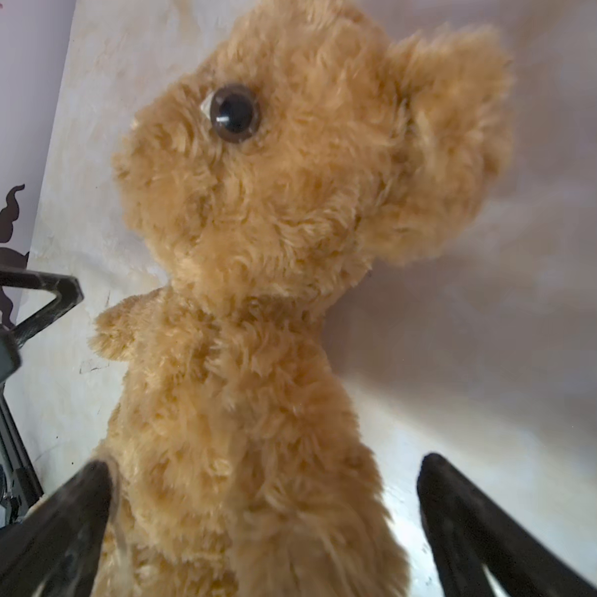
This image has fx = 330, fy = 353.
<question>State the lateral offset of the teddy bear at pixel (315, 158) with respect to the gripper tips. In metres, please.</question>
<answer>It comes to 0.017 metres to the right.</answer>
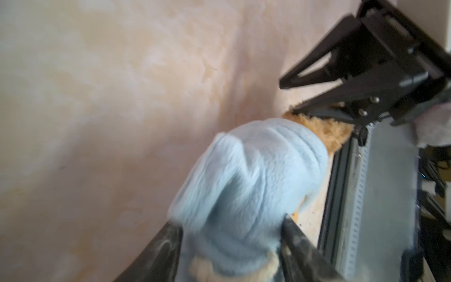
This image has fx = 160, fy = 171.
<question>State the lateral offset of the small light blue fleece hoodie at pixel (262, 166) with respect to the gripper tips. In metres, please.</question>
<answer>It comes to 0.020 metres to the right.</answer>
